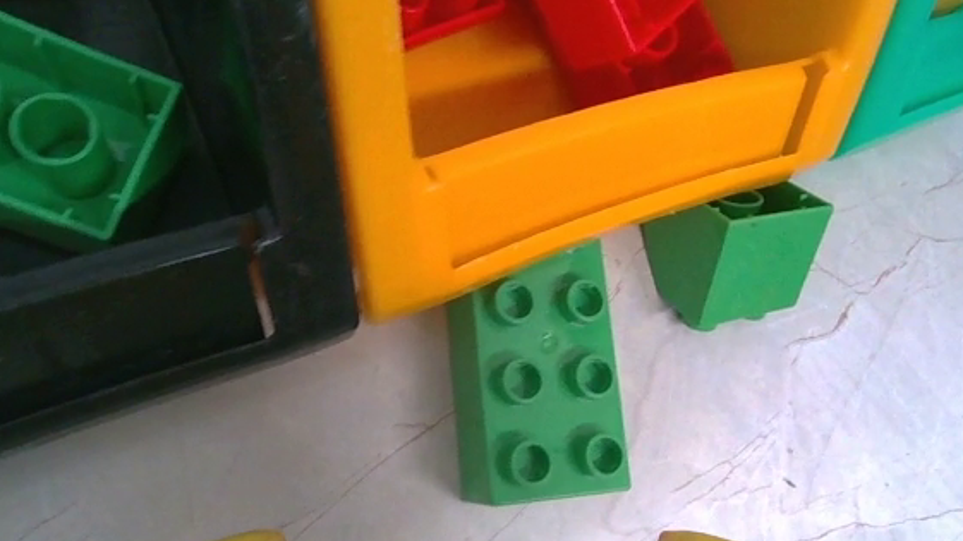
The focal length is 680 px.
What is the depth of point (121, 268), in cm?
9.5
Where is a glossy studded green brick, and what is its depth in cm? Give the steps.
Position in the image: (532, 347)
Endpoints: (454, 385), (614, 365)
Apparent span = √((614 − 454)² + (385 − 365)²) = 161 px
Real span ≈ 3.5 cm
Distance from the camera = focal length × real span / apparent span = 680 × 3.5 / 161 = 14.8 cm
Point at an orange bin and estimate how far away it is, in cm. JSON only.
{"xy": [474, 170], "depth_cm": 11.4}
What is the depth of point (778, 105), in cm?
14.7
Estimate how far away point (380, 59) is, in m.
0.09
